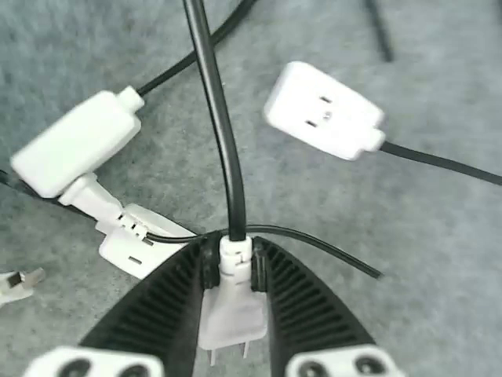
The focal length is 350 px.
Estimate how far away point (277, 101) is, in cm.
15.8
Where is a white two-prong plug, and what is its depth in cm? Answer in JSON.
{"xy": [229, 310], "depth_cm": 12.6}
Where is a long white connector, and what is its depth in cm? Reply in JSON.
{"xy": [74, 153], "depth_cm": 14.3}
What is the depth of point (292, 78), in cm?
15.4
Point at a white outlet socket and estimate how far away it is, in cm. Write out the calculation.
Position in the image: (323, 110)
Edges: (313, 145), (343, 85)
Size in the image = √((343 − 313)² + (145 − 85)²) = 67 px
Actual size ≈ 3.0 cm
Depth = focal length × actual size / size in the image = 350 × 3.0 / 67 = 15.7 cm
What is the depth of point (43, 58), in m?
0.15
